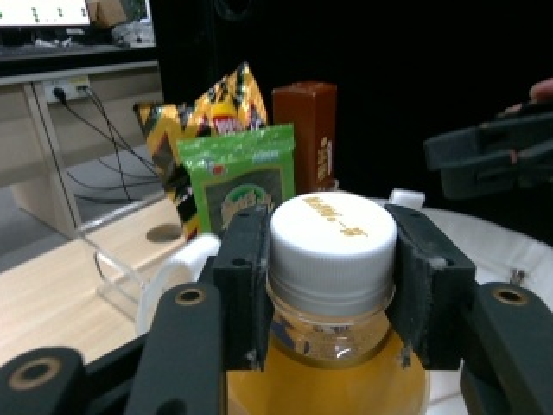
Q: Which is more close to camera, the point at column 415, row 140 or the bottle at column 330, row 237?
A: the bottle at column 330, row 237
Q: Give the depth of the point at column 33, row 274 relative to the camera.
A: 44.1 cm
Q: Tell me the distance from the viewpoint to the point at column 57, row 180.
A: 151.8 cm
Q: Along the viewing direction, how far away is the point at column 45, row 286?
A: 42.0 cm
